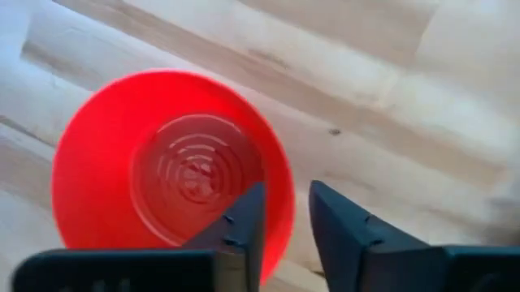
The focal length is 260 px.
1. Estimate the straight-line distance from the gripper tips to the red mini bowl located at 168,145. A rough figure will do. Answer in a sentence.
Measured from the fingertips, the red mini bowl located at 168,145 is 8 centimetres away.
